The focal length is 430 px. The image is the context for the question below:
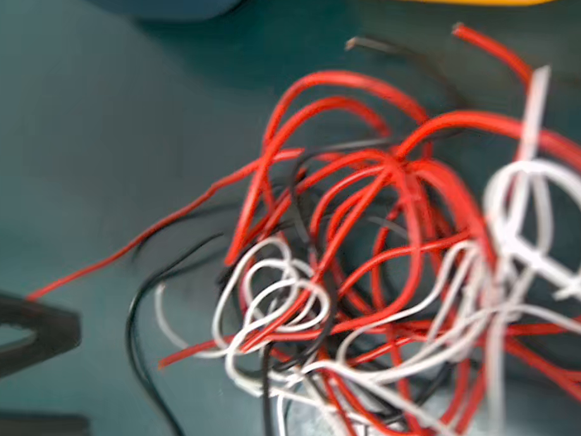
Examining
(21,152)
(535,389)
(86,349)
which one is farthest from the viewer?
(21,152)

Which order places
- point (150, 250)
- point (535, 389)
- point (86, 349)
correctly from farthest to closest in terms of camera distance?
1. point (86, 349)
2. point (150, 250)
3. point (535, 389)

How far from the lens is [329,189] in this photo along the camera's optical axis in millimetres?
176

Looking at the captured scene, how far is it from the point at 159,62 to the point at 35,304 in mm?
151

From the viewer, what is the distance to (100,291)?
0.286m

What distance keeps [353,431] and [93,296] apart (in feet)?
0.631

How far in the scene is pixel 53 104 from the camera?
34.5 centimetres

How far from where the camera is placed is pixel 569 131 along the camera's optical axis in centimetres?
13.8

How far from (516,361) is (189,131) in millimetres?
202

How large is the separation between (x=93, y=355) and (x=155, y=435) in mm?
67

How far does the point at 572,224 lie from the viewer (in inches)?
5.23

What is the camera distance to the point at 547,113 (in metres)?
0.144

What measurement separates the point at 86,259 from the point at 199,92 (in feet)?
0.406

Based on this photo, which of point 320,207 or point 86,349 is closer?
point 320,207

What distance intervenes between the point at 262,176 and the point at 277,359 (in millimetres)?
76

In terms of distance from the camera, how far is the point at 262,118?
227mm

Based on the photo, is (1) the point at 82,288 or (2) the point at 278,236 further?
(1) the point at 82,288

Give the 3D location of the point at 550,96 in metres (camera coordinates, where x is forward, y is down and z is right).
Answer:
(0.144, -0.042, 0.096)

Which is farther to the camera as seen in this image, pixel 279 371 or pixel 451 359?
pixel 279 371

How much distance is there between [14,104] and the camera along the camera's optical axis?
375 mm

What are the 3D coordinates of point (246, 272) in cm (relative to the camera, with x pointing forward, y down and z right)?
(19.8, 2.3, -1.7)

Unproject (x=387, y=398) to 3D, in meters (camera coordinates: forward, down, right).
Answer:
(0.157, 0.066, 0.038)

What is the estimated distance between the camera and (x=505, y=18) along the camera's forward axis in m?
0.159
